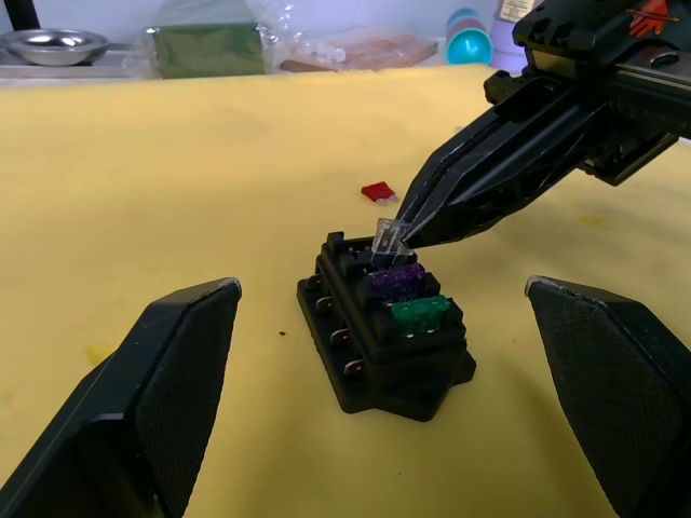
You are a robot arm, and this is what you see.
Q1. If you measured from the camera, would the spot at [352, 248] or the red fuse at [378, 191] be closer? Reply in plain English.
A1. The spot at [352, 248], it seems.

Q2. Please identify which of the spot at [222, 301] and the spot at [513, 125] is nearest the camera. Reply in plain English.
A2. The spot at [222, 301].

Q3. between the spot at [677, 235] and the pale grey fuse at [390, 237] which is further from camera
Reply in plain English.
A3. The spot at [677, 235] sits farther back.

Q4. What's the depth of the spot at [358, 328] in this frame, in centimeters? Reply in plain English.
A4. Roughly 15.3cm from the viewpoint.

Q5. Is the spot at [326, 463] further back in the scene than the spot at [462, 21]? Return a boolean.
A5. False

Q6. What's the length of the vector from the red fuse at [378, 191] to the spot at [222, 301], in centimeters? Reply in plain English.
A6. approx 19.5cm

